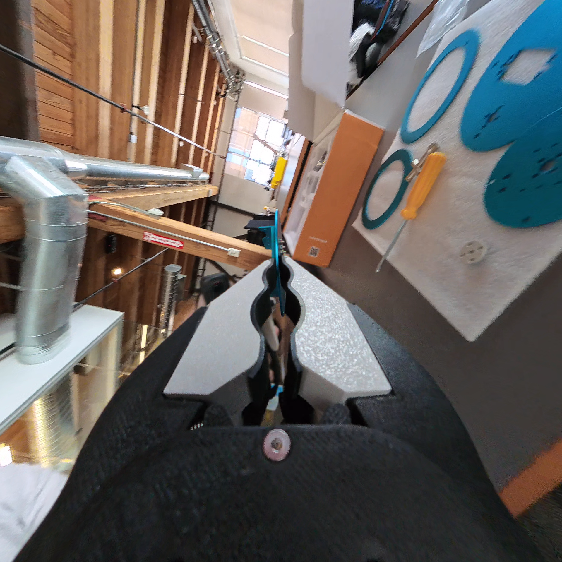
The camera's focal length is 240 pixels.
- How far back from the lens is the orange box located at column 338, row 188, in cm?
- 46.6 cm from the camera.
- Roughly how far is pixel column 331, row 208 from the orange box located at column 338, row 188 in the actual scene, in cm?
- Somewhere around 3.9 cm.
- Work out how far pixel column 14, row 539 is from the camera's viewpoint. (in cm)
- The camera is 25.2 cm from pixel column 14, row 539.
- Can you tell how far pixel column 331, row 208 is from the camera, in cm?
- Roughly 47.9 cm from the viewpoint.
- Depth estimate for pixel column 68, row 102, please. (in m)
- Pixel column 68, row 102 sits about 2.846 m away.
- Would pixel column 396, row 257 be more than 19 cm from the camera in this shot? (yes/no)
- yes
